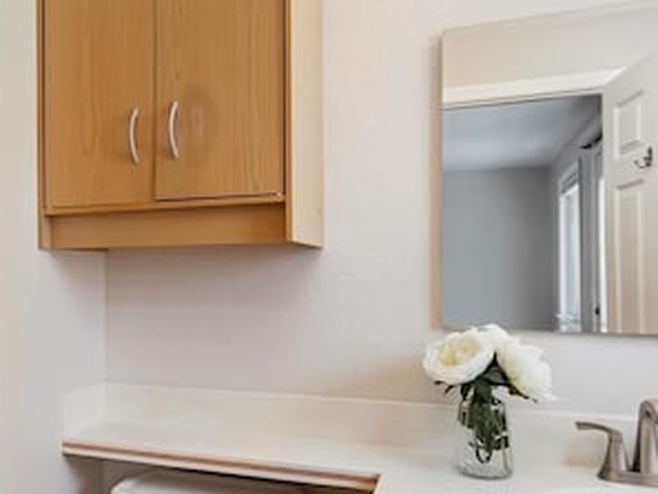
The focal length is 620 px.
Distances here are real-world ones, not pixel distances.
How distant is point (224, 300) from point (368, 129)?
0.56m

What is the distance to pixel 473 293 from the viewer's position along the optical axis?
147cm

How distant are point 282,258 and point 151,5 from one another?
0.67 metres

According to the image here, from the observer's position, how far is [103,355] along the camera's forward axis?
164cm

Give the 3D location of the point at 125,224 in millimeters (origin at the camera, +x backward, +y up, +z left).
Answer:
(-1398, 53, 485)

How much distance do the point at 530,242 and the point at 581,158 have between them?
199mm

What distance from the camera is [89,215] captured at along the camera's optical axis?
1408 millimetres

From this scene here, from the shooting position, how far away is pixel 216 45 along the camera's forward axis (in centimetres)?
132

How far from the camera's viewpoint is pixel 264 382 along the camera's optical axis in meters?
1.58

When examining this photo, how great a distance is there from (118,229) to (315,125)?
0.53 meters

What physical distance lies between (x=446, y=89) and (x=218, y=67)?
1.71 feet

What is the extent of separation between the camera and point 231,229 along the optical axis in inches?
53.4

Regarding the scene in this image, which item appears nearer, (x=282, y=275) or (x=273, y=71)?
(x=273, y=71)

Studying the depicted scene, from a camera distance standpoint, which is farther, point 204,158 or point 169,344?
point 169,344

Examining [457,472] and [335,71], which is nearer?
[457,472]

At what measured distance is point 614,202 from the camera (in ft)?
4.71

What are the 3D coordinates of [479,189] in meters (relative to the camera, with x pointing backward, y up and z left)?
(-1.48, 0.12, -0.32)

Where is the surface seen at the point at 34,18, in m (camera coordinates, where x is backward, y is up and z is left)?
(-1.38, 0.55, 0.70)

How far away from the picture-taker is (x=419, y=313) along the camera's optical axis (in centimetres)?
151

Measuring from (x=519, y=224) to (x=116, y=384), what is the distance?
110cm

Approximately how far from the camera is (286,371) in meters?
1.57
